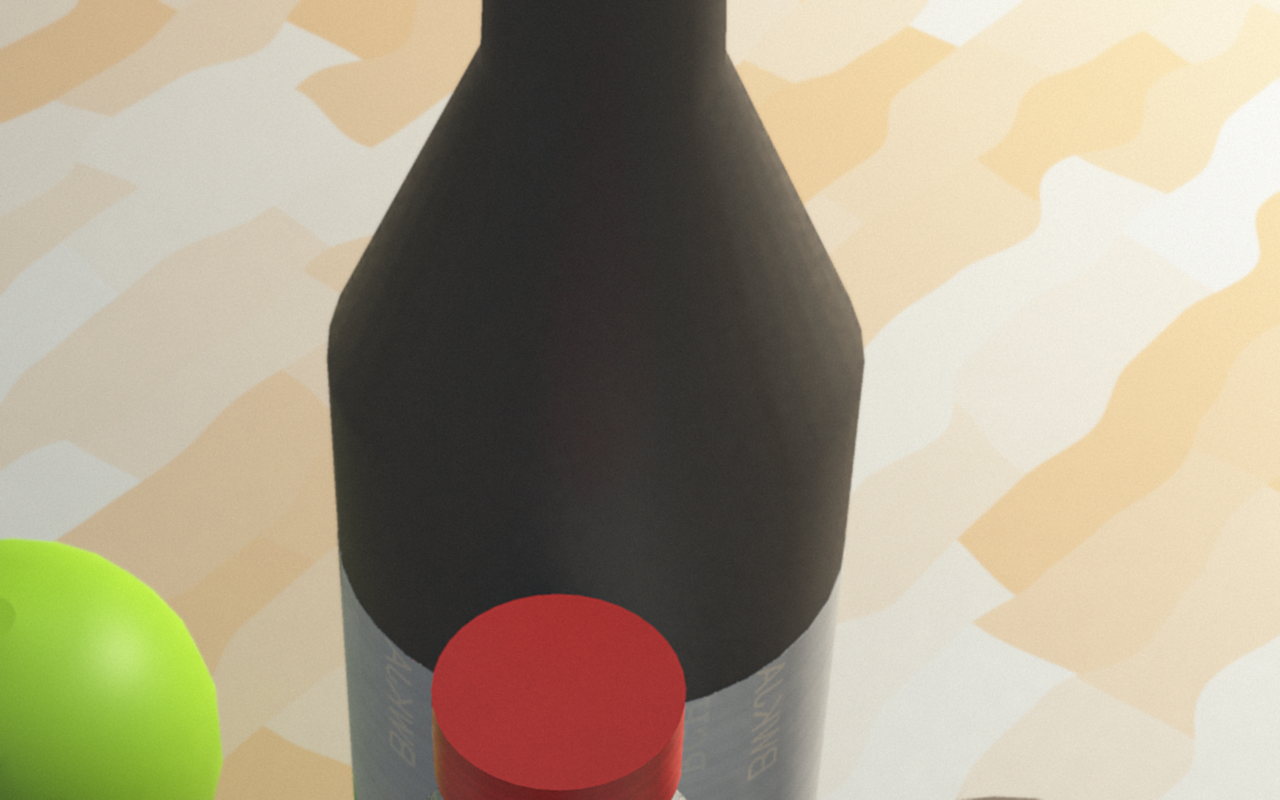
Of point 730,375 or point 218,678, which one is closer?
point 730,375

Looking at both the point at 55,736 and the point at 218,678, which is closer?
the point at 55,736

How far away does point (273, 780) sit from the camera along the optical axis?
1.969 ft

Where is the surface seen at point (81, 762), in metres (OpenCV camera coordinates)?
(-0.098, 0.064, 0.524)

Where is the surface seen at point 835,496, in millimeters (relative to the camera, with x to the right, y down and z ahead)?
(27, 14, 420)

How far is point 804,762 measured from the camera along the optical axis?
460mm

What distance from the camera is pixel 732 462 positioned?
0.397m

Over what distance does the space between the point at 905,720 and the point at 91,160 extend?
25.7cm

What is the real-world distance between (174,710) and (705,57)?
21.3 centimetres

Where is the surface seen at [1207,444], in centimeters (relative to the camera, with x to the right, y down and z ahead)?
(12.8, 1.0, 67.6)

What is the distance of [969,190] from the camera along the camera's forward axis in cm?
73.7

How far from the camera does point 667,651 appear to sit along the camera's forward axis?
357 mm

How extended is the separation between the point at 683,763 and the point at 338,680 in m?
0.199

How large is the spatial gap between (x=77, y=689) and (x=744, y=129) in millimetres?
198

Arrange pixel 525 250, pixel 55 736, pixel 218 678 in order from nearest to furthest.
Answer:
pixel 525 250
pixel 55 736
pixel 218 678

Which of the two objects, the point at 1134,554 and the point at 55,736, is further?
the point at 1134,554

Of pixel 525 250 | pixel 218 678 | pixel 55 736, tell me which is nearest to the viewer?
pixel 525 250

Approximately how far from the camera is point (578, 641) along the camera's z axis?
358 millimetres

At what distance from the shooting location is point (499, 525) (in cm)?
39.7

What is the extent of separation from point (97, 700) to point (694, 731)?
14.4 cm

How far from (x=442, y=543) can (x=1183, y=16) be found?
0.438 meters

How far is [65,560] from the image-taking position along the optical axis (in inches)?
21.65

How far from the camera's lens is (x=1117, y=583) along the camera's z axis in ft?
2.114
